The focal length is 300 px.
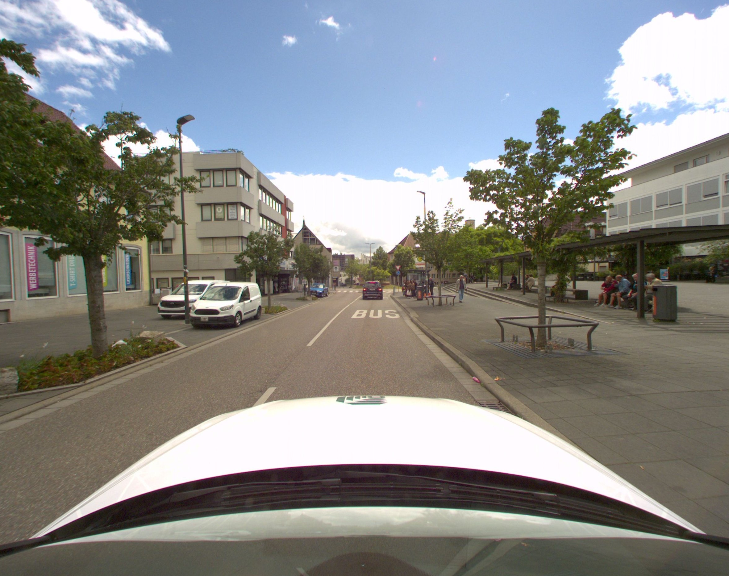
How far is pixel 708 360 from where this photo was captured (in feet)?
16.4

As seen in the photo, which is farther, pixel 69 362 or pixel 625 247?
pixel 625 247

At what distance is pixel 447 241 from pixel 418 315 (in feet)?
18.3

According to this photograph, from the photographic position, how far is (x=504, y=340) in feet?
23.2

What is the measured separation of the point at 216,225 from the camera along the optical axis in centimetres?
3147

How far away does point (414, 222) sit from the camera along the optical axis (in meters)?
17.6

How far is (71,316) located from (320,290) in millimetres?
21678

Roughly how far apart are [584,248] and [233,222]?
30215 mm

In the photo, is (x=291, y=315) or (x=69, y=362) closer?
(x=69, y=362)

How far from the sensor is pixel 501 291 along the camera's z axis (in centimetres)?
2314

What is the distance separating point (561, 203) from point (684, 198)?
3990 cm

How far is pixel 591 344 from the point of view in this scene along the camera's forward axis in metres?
6.51

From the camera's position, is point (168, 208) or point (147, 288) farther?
point (147, 288)

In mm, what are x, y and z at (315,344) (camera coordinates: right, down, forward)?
(-1247, 1419, 7593)

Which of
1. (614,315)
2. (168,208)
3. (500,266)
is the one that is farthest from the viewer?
(500,266)

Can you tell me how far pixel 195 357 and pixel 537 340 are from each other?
294 inches

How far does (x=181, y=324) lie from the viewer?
12.1m

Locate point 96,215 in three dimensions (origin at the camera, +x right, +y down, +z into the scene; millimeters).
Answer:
(-5748, -1531, 6223)

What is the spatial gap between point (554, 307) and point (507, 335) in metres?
5.97

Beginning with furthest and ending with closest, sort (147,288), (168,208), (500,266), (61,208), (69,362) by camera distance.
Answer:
(500,266) > (147,288) > (168,208) > (69,362) > (61,208)

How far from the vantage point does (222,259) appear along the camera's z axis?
27.8 m

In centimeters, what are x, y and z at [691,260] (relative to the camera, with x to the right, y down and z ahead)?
(3166, -258, 2985)

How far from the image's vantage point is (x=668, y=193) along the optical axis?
109 ft
